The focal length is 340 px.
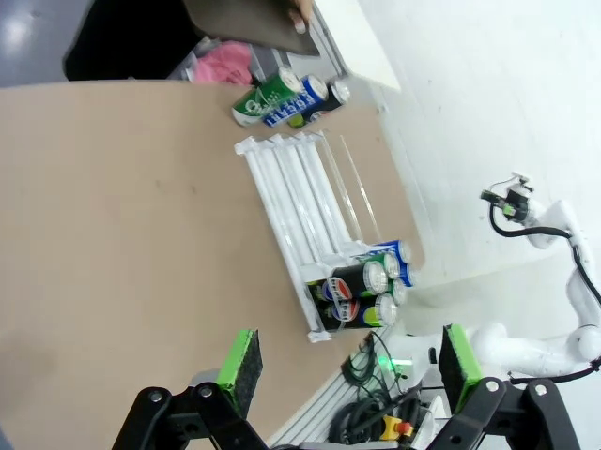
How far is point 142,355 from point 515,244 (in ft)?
6.547

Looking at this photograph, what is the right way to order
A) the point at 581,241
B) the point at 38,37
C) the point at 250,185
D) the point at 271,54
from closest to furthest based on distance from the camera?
the point at 250,185 → the point at 581,241 → the point at 38,37 → the point at 271,54

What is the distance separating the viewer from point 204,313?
0.449m

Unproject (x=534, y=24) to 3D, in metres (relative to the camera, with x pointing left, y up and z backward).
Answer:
(-1.345, 1.165, -1.347)

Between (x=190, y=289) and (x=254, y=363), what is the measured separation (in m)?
0.341

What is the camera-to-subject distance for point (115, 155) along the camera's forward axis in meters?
0.397

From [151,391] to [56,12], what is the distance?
179.3 cm

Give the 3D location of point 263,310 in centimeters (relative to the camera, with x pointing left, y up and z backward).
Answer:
(5.7, -13.1, -53.1)

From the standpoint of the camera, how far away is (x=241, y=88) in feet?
2.016

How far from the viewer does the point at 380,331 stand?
3.453ft

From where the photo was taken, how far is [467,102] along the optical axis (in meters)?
1.716

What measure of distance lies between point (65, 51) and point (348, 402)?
173.9 centimetres

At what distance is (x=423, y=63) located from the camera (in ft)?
5.893

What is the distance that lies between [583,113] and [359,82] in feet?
4.692

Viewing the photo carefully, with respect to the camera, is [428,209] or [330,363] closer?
[330,363]

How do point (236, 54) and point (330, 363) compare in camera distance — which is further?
point (236, 54)

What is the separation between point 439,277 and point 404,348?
1176 millimetres

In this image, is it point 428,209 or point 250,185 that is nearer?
point 250,185

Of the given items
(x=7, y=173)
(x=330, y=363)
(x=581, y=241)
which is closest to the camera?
(x=7, y=173)

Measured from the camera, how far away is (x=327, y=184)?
0.742 metres

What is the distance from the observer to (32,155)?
30.7 cm

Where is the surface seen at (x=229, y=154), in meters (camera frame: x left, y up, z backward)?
(0.117, 0.124, -0.553)

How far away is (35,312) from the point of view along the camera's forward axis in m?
0.279
